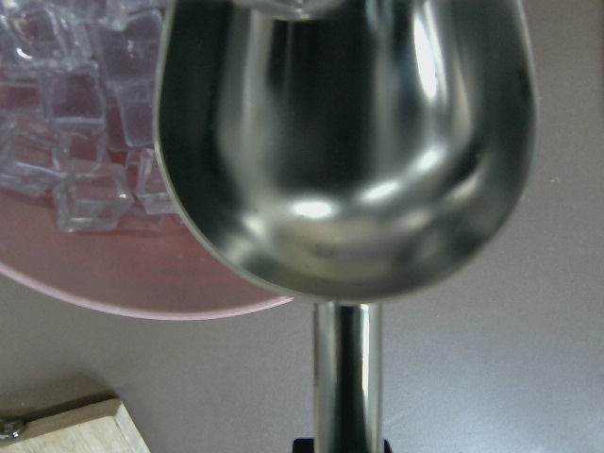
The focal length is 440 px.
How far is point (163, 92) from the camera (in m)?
0.111
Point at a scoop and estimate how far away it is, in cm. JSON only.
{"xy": [344, 148], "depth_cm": 13.6}
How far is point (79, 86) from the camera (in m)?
0.157
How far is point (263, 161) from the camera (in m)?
0.132
